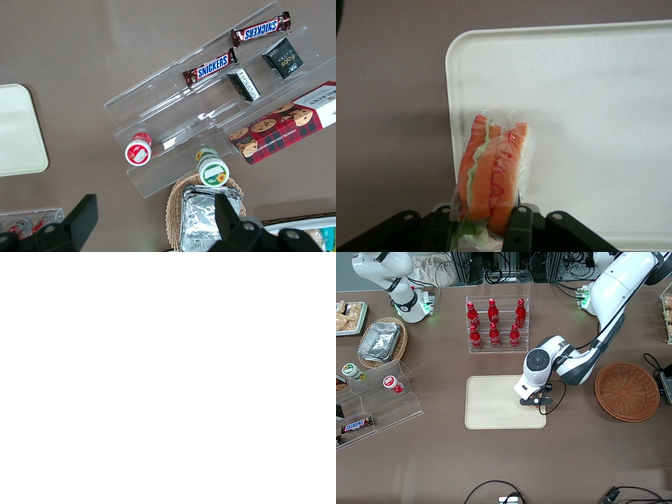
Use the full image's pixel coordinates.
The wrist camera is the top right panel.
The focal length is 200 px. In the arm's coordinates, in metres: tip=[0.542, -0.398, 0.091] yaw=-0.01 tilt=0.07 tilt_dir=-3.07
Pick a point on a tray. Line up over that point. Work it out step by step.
Tray: at (587, 105)
Spot straight below the gripper: (490, 193)
Gap right in the image: about 0.101 m
Gap up in the image: about 0.065 m
Image right, in the arm's axes = (cos(yaw), sin(yaw)) = (cos(-0.01), sin(-0.01)) = (1.000, -0.010)
Image up, in the arm's axes = (-sin(yaw), cos(yaw)) = (0.010, 1.000)
Move = gap right * image right + gap up * image up = 0.101 * (1.000, -0.010) + 0.065 * (0.010, 1.000) = (0.102, 0.064) m
Target = tip + move = (0.542, -0.398) + (0.102, 0.064) = (0.644, -0.334) m
Length of the move = sqrt(0.102^2 + 0.064^2) = 0.120 m
Lined up before moving (within 0.02 m)? 0.120 >= 0.02, so no
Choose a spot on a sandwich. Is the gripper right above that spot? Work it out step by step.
Sandwich: at (493, 170)
Spot straight below the gripper: (490, 193)
Gap right in the image: about 0.006 m
Gap up in the image: about 0.029 m
Image right, in the arm's axes = (cos(yaw), sin(yaw)) = (cos(-0.01), sin(-0.01)) = (1.000, -0.010)
Image up, in the arm's axes = (-sin(yaw), cos(yaw)) = (0.010, 1.000)
Move = gap right * image right + gap up * image up = 0.006 * (1.000, -0.010) + 0.029 * (0.010, 1.000) = (0.006, 0.029) m
Target = tip + move = (0.542, -0.398) + (0.006, 0.029) = (0.548, -0.369) m
Length of the move = sqrt(0.006^2 + 0.029^2) = 0.030 m
Lined up (within 0.02 m)? 0.030 >= 0.02, so no
